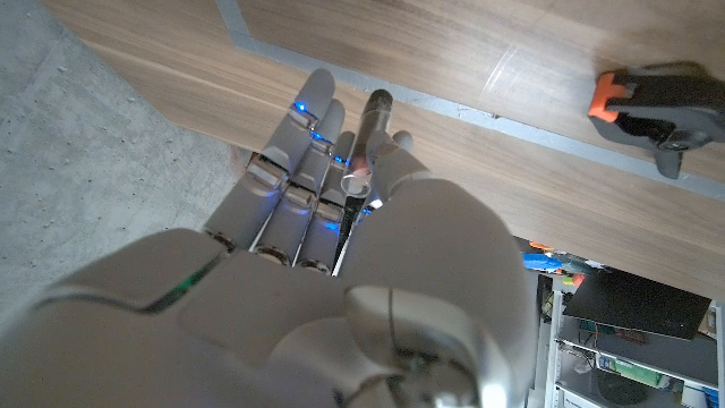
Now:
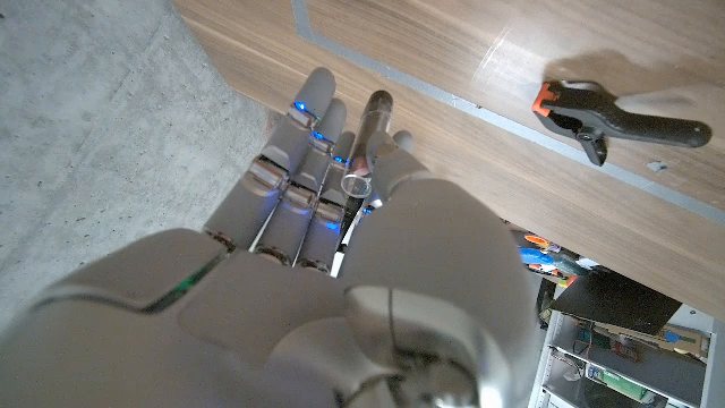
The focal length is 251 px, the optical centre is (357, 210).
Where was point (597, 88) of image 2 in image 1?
[696, 72]
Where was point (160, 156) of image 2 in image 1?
[80, 223]
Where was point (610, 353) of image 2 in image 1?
[616, 338]
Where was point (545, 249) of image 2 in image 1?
[549, 252]
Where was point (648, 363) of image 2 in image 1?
[656, 344]
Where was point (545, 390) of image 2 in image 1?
[558, 387]
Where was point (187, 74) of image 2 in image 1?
[106, 113]
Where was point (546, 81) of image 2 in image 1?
[607, 69]
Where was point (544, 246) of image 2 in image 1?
[548, 249]
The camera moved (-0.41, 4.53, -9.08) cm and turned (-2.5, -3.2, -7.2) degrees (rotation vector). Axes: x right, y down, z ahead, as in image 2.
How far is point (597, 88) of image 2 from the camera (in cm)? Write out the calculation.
Same point in image 1: (696, 72)
Lens distortion: small, but non-square pixels can throw off triangulation
Estimated depth: about 21.9 cm
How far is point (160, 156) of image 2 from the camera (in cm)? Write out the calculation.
Same point in image 1: (80, 223)
Lens distortion: small
Without the rotation = (80, 223) rotated by (2.5, 3.2, 7.2) degrees = (110, 180)
Parallax in x = 110 - 160 = -50 px
Pixels from centre = 110 - 357 = -247 px
Depth = (focal length * move right - pixels from centre * move ahead) / parallax = (251 * (-0.41) - (-247) * (-9.08)) / (-50) = (-102.91 - 2242.76) / (-50) = -2345.67 / (-50) = 46.9 cm
